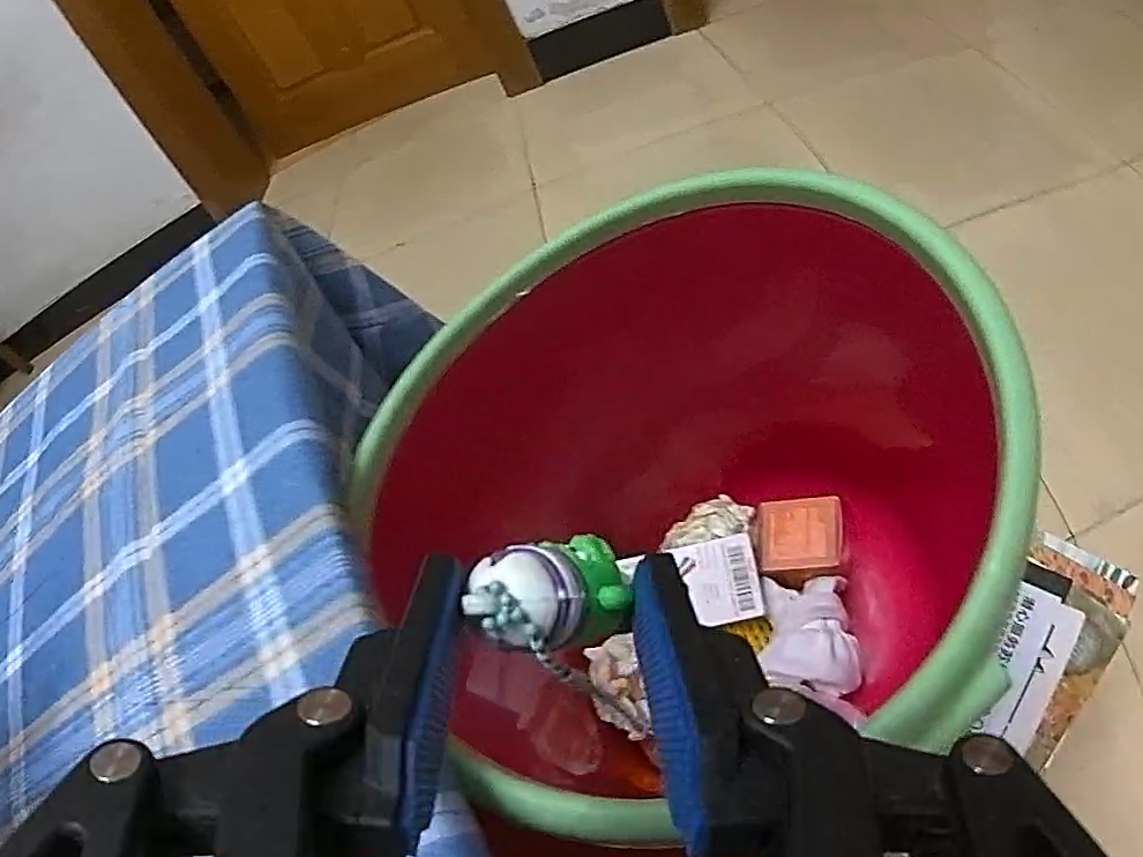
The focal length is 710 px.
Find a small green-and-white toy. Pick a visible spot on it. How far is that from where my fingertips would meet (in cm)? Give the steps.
Where the fingertips would meet: at (548, 591), depth ≈ 12.9 cm
Small green-and-white toy: at (546, 591), depth ≈ 11.7 cm
Forward = object depth − fingertip depth = 11.7 − 12.9 = -1.2 cm
Right of the fingertips ≈ 0.0 cm
Down from the fingertips ≈ -0.3 cm
Straight-line distance = √(forward² + right² + down²) = √((-1.2)² + 0.0² + (-0.3)²) = 1.2 cm
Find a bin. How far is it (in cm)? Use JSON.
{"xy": [979, 332], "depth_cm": 18.2}
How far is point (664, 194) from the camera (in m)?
0.286
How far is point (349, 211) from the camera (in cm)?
163.7
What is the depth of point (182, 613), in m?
0.216
